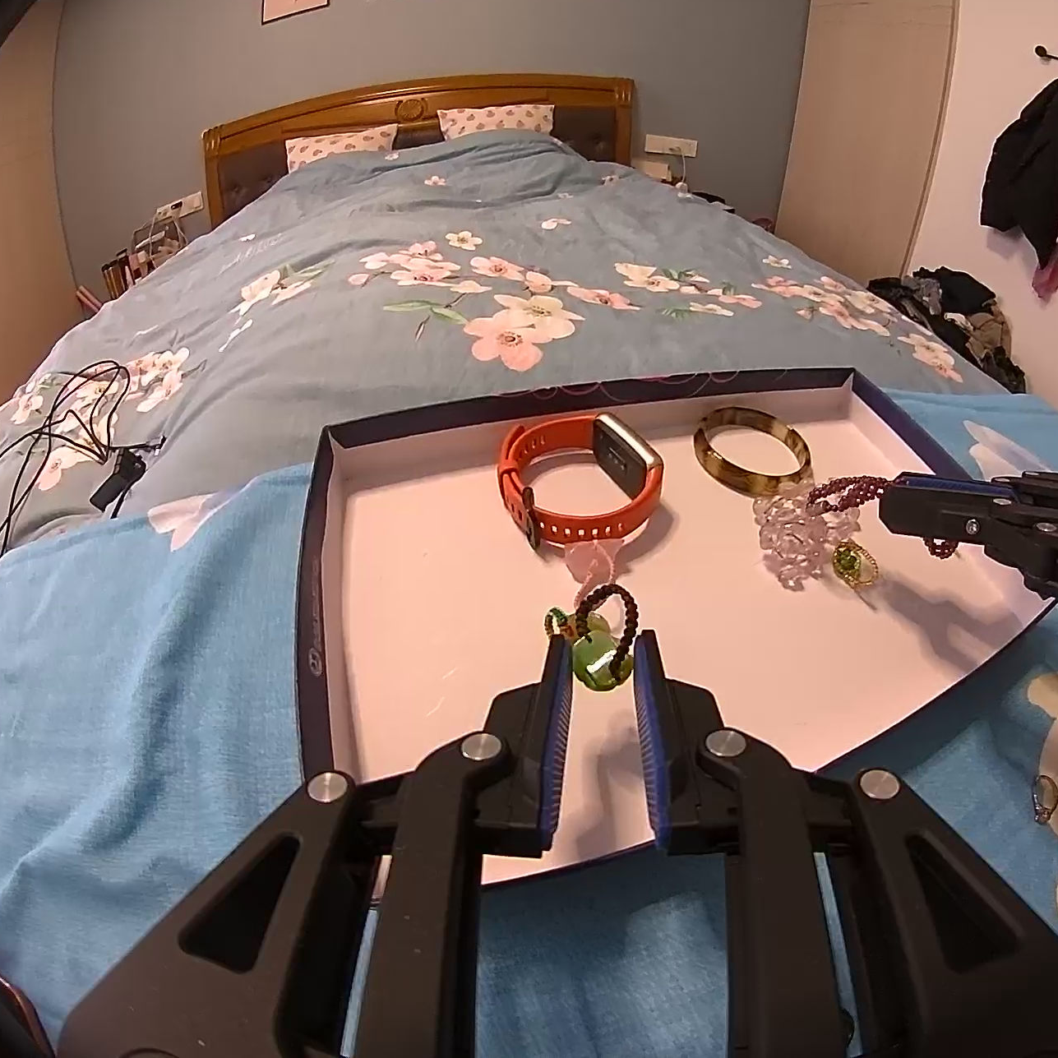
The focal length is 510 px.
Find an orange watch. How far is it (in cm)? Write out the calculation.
Pixel: (623, 455)
Endpoints: (500, 491), (663, 466)
Size in the image = sqrt((663 - 500)^2 + (491 - 466)^2) = 165 px
Real size ≈ 6.5 cm
Depth = focal length * real size / size in the image = 510 * 6.5 / 165 = 20.1 cm
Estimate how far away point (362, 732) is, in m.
0.139
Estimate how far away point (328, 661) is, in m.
0.143
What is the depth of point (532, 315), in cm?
47.2
